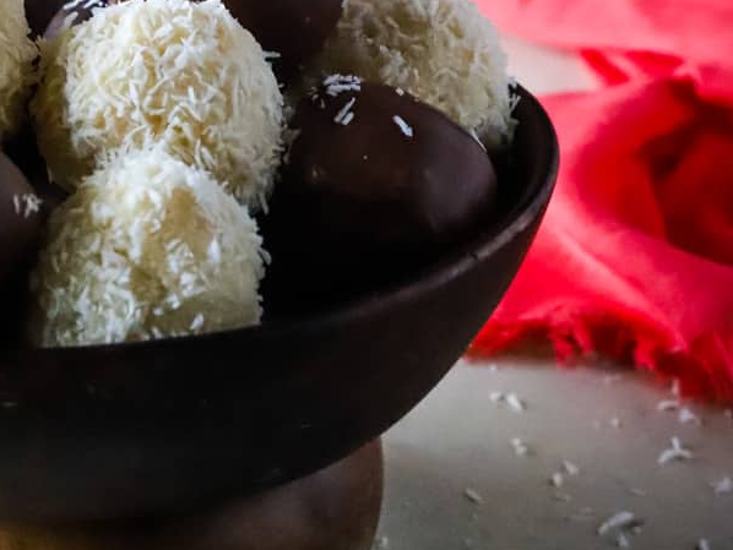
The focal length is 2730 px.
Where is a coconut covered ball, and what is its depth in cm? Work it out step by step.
Location: (162, 94)
Edges: (41, 76), (282, 109)
Apparent size = sqrt((282 - 41)**2 + (109 - 76)**2) = 243 px
Physical size ~ 3.3 cm
Depth = focal length * physical size / apparent size = 2730 * 3.3 / 243 = 37.1 cm
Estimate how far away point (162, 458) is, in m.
0.358
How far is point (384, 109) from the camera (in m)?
0.377
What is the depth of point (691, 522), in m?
0.427
